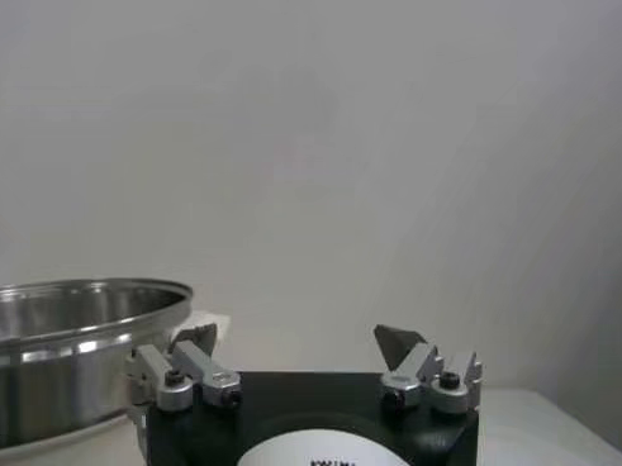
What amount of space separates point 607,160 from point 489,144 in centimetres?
14.8

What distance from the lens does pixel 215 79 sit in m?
0.56

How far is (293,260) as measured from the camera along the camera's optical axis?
0.58 metres

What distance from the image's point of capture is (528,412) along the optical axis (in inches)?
21.38

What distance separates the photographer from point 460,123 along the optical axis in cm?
56.1

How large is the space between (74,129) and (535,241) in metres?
0.63

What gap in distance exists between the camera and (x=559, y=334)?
0.59m

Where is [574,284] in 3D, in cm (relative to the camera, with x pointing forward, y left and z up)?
(58.2, -34.8, -6.8)

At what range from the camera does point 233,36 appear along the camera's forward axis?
551 millimetres

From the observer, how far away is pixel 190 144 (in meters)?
0.57

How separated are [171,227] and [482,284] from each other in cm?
43.4

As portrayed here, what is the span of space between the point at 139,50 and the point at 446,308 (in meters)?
0.54

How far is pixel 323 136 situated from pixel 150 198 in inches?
10.03

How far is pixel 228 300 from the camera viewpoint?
583 millimetres

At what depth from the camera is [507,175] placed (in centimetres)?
56.7

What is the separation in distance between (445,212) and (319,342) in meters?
0.25

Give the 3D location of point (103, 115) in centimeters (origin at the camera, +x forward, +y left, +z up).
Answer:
(54.4, 28.0, 15.7)

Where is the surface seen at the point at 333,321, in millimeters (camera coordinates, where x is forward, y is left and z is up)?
(589, -30, -123)
